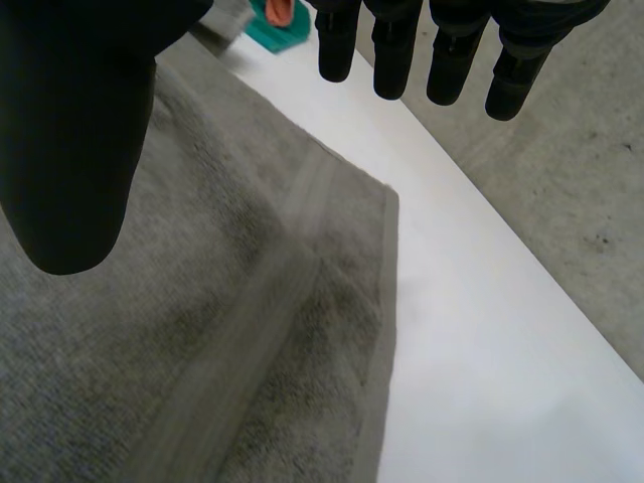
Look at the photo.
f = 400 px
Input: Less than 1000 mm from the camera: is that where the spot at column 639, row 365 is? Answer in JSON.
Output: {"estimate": true}
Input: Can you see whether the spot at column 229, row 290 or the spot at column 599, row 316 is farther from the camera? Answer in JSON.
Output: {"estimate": "spot at column 599, row 316"}
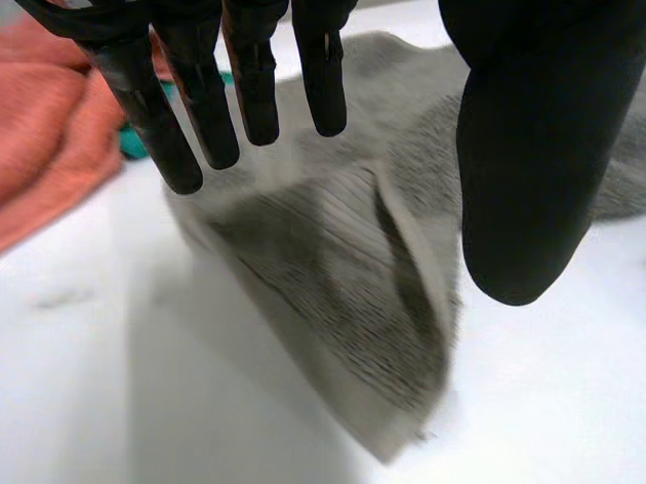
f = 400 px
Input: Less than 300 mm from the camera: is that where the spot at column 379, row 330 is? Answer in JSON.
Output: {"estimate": true}
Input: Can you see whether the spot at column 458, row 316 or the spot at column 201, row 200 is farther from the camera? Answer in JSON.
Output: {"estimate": "spot at column 201, row 200"}
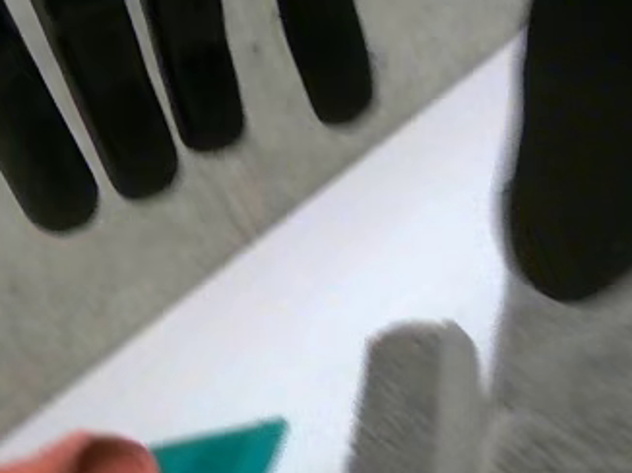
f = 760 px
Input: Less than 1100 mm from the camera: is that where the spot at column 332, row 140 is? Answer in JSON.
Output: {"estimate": true}
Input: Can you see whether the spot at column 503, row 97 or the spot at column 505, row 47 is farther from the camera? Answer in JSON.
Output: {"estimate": "spot at column 505, row 47"}
